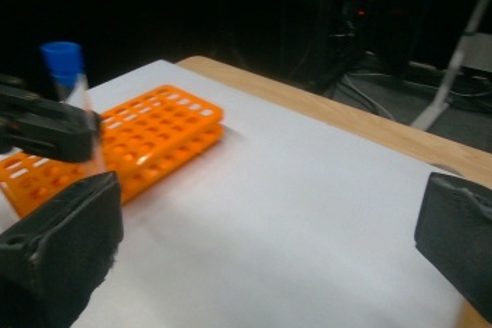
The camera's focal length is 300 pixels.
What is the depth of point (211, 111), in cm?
38.2
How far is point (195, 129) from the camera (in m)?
0.357
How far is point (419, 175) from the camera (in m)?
0.344
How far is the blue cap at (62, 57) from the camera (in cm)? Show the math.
Real size ≈ 2.2 cm
Opposite edges: (59, 42), (68, 85)
Size in the image = sqrt((68 - 59)^2 + (85 - 42)^2) = 44 px
Distance from the camera = focal length * real size / size in the image = 300 * 2.2 / 44 = 15.0 cm
